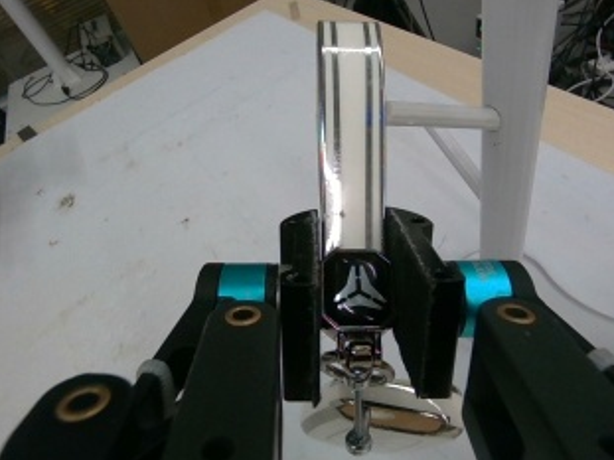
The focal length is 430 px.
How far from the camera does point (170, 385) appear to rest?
0.209 feet

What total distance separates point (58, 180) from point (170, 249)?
208mm

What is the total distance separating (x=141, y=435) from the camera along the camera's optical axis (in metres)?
0.05

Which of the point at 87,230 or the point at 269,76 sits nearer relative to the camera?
the point at 87,230

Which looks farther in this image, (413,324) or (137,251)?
(137,251)

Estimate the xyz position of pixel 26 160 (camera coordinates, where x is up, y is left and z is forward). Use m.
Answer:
(0.083, 0.335, 0.511)

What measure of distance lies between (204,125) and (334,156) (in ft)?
1.28

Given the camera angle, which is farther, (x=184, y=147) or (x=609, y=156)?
(x=184, y=147)

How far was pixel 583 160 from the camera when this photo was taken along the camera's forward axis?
0.29 metres

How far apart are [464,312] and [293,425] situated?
7.28 inches

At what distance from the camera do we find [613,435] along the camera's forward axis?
0.148 ft

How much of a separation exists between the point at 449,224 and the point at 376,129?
21.4 cm

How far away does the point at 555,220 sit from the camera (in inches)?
10.53

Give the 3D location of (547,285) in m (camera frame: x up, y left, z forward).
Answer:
(-0.030, -0.131, 0.232)

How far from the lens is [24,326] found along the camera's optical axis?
336 millimetres

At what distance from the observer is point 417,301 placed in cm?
7.7

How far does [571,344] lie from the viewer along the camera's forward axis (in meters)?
0.06

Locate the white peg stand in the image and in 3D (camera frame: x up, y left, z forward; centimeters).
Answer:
[514, 113], at (3.8, -6.8, 13.9)
